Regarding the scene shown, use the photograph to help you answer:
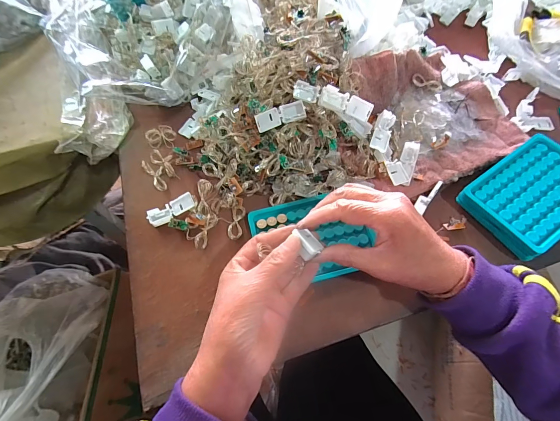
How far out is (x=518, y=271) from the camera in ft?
0.871

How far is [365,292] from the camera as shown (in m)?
0.322

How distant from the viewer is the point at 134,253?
344 mm

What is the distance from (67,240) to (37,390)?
49.1cm

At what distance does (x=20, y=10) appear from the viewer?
0.476 m

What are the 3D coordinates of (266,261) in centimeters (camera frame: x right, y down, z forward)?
(-1.1, 4.1, 24.9)

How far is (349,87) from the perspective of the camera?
347 millimetres

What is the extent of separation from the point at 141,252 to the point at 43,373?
0.207 meters

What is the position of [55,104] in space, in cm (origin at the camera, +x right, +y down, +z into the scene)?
(-30.2, -14.2, 41.1)

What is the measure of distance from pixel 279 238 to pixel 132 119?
0.316 meters

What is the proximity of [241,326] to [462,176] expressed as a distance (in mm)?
318

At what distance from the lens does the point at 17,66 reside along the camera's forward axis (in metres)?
0.459

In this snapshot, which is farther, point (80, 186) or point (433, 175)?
point (80, 186)

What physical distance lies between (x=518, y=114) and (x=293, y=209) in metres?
0.353

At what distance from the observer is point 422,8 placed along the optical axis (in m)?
0.542

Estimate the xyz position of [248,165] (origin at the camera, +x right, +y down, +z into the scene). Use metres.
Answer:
(-0.038, -0.054, 0.371)

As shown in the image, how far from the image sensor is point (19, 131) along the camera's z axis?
1.289 feet

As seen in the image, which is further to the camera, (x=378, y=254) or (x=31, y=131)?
(x=31, y=131)

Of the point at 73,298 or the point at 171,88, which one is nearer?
the point at 171,88

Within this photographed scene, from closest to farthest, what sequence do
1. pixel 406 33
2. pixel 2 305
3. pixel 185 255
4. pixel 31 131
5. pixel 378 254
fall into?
pixel 378 254, pixel 185 255, pixel 31 131, pixel 406 33, pixel 2 305

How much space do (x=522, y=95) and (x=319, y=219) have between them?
1.357 ft

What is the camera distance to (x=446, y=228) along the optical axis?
349 mm

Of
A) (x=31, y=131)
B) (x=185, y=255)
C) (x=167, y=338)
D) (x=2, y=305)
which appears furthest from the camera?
(x=2, y=305)
